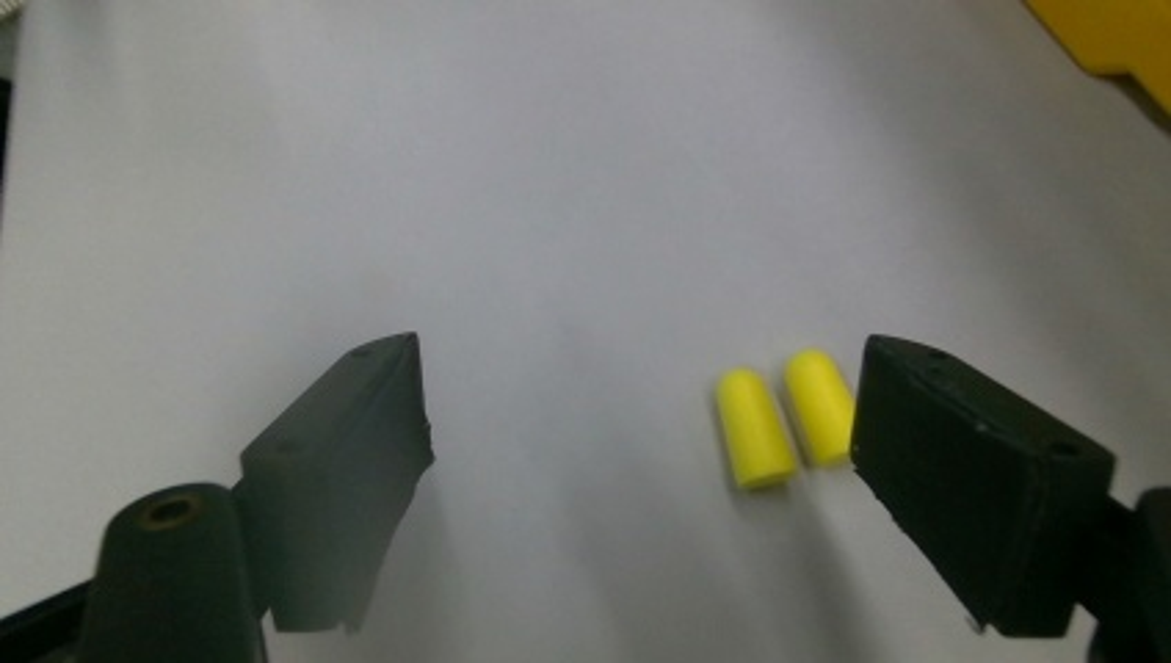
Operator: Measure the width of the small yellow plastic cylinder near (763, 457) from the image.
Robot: 0.4 in
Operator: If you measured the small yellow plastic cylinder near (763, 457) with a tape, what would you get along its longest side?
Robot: 1.0 in
